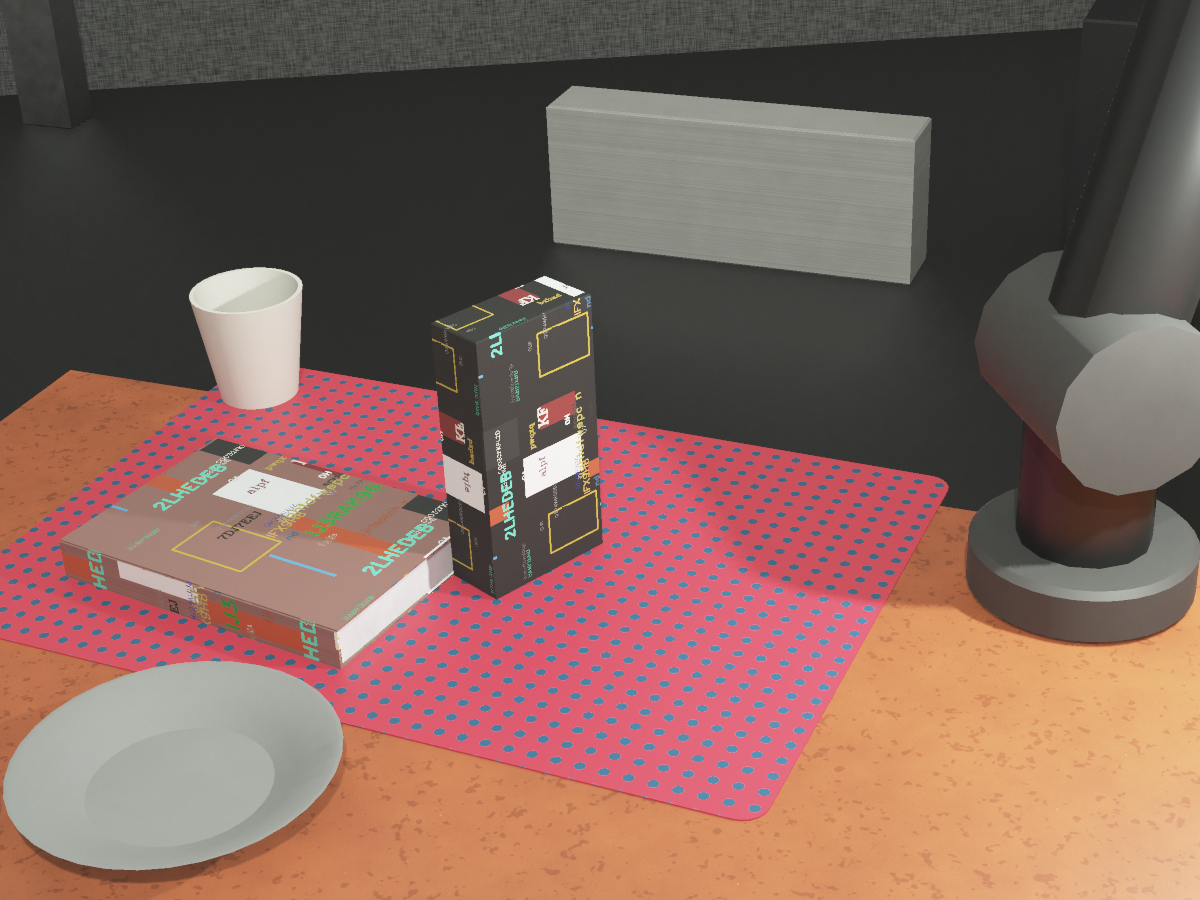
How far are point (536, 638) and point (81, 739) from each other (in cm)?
25.8

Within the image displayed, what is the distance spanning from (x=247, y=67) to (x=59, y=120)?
1.538 feet

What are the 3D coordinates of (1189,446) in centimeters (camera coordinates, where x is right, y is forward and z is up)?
(31.8, 107.0, 0.2)

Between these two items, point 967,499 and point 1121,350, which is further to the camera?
point 967,499

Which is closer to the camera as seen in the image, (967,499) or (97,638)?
(97,638)

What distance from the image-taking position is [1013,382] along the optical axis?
1.09 m

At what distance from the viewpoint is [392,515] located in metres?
1.22

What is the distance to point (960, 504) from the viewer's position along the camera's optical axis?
2786 millimetres

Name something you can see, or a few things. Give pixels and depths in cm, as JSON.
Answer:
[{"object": "box", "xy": [519, 434], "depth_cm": 114.2}, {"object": "book", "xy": [269, 550], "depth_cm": 118.6}]

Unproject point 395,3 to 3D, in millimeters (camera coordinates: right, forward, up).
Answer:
(-467, 4528, 1020)

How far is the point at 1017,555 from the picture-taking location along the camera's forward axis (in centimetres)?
113.2

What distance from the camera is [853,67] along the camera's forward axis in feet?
14.72

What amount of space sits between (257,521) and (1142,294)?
1.772 feet

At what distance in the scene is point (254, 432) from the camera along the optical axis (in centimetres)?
137.5

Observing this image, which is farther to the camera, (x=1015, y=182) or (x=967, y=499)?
(x=1015, y=182)

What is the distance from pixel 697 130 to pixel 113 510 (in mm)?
2339

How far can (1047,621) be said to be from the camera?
3.641 feet

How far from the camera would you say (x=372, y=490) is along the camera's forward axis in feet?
4.08
